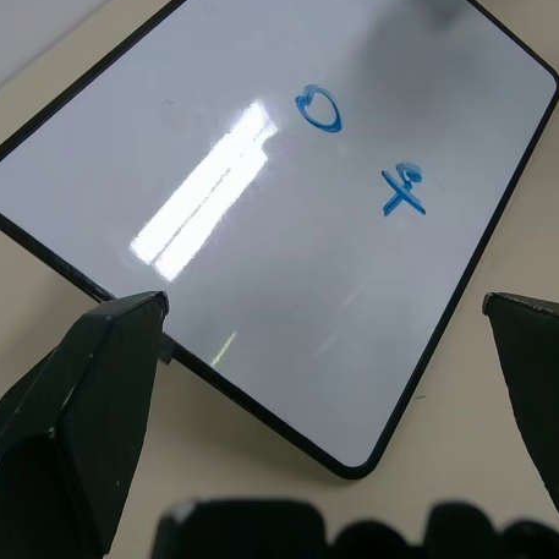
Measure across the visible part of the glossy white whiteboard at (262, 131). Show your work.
Physical span ≈ 18.2 cm
Endpoints: (139, 41), (462, 278)
Span in pixels = √((462 − 139)² + (278 − 41)²) = 401 px
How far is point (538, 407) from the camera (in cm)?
8.4
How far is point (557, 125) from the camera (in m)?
0.29
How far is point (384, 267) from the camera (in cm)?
21.7
